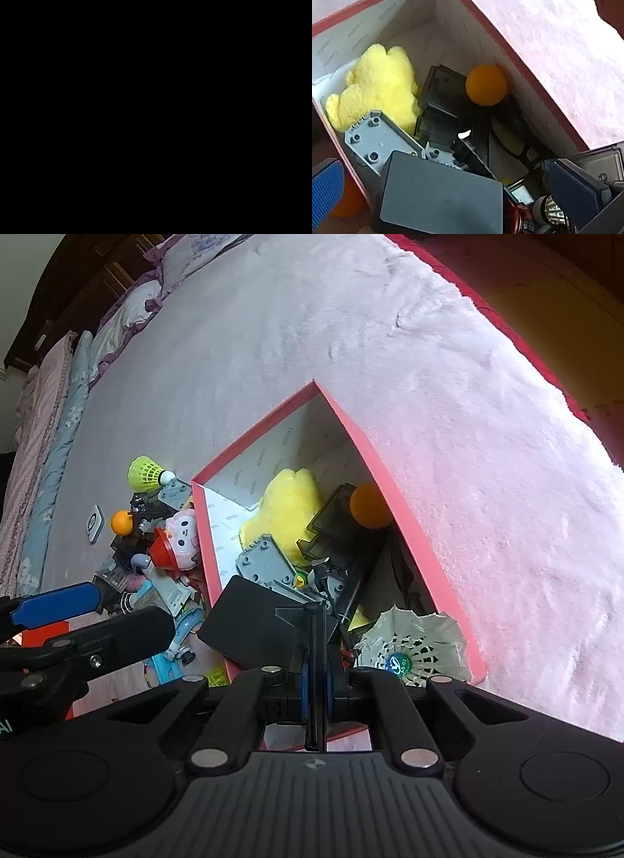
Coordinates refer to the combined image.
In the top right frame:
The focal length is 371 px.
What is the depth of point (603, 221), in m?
0.076
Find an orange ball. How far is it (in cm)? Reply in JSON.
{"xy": [486, 84], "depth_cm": 34.6}
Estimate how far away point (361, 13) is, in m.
0.339
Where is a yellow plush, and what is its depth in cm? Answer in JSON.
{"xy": [376, 90], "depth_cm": 33.6}
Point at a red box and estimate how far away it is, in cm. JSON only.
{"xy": [361, 11], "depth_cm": 33.9}
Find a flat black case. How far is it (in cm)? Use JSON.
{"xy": [440, 201], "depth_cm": 24.8}
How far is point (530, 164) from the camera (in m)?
0.331
